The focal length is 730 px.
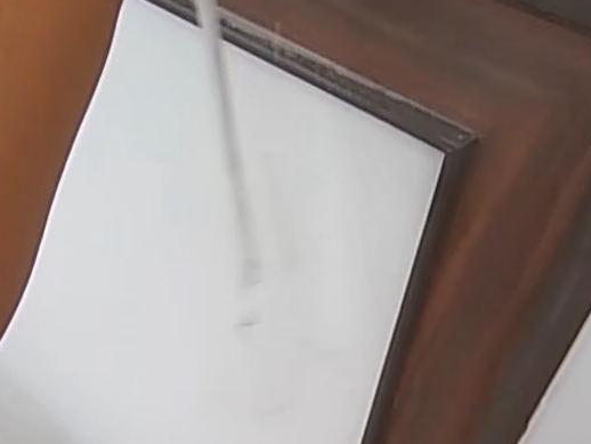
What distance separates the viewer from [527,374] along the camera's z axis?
17.05 inches

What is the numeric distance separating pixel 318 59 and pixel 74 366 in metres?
0.653

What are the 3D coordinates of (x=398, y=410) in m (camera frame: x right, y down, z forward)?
(0.076, 0.140, 0.532)

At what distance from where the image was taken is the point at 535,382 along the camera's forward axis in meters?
0.431

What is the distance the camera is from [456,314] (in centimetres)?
45.5

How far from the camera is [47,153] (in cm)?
26.0

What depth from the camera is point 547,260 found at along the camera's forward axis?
1.297ft

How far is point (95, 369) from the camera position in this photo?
3.085ft

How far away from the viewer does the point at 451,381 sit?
1.585 feet

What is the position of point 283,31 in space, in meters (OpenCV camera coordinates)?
(-0.008, -0.106, 0.440)

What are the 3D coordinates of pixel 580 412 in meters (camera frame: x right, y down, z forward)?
(0.162, 0.110, 0.415)

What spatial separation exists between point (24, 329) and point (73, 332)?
0.207 feet

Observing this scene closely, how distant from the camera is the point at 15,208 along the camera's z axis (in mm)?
243

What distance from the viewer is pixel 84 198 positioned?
0.882 metres

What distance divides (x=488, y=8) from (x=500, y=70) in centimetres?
2.9
